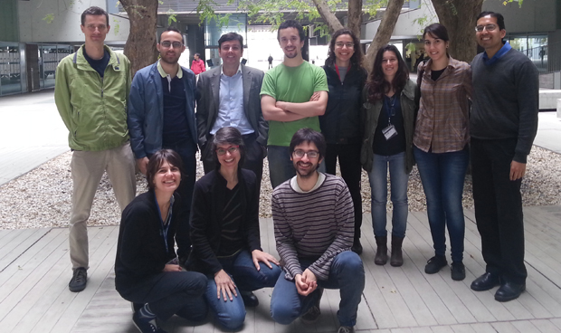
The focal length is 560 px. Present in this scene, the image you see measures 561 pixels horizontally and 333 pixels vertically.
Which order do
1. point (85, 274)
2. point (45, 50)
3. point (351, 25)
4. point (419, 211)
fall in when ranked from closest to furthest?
point (85, 274)
point (419, 211)
point (351, 25)
point (45, 50)

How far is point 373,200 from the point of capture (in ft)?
15.7

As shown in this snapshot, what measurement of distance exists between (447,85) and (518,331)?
1.83m

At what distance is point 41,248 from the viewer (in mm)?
5566

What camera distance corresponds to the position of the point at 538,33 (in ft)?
85.2

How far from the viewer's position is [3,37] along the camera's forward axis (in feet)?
87.9

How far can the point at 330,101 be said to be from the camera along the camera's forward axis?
4684mm

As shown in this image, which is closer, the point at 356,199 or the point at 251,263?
the point at 251,263

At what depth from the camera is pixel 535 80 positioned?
12.5 ft

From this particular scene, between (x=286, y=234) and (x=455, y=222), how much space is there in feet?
4.92

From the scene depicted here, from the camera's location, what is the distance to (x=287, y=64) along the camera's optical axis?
464cm

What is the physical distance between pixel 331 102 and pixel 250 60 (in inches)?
1541

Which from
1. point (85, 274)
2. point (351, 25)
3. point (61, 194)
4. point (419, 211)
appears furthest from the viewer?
point (351, 25)

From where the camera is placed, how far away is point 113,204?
293 inches

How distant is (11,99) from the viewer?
2544 cm

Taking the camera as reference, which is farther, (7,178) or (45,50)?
(45,50)

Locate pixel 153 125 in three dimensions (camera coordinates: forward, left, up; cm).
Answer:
(448, 102, 33)

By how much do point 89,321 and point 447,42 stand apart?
3301 mm

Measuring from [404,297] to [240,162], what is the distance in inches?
62.2

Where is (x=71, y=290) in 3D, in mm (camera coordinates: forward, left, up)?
(4426, 1655, -976)

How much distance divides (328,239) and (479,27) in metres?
1.87

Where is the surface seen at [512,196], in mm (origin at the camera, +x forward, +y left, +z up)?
(4004, -1659, -217)

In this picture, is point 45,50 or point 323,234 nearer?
point 323,234
